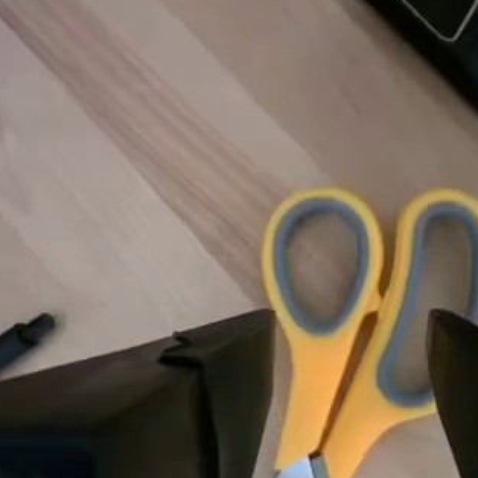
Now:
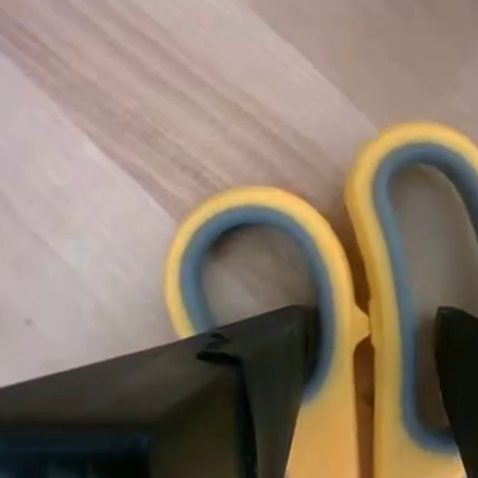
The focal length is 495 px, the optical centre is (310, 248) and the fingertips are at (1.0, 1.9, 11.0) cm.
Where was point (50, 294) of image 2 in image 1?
[119, 288]
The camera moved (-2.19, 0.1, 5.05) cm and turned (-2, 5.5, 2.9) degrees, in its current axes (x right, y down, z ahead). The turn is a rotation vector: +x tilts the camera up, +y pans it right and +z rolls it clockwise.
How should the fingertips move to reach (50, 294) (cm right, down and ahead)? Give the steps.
In image 1: (119, 288)
Lens distortion: small
With the camera's turn undone = (119, 288) rotated by (2, -5.5, -2.9) degrees = (65, 283)
Shift in x = 65 - 50 = 15 px
Pixels from centre = 65 - 310 = -245 px
Depth = (focal length * move right - pixels from centre * move ahead) / shift = (495 * (-2.19) - (-245) * 5.05) / 15 = (-1084.05 - (-1237.25)) / 15 = 153.2 / 15 = 10.2 cm
Right of the camera = (x - centre x) * depth / focal length = (50 - 310) * 10.2 / 495 = -5.4 cm
Down from the camera = (y - centre y) * depth / focal length = (294 - 248) * 10.2 / 495 = 0.9 cm
From the fingertips = (right, down, depth) - fingertips = (-5.4, 0.9, 10.2) - (1.0, 1.9, 11.0) = (-6.4, -1.0, -0.8) cm
Between the fingers? no
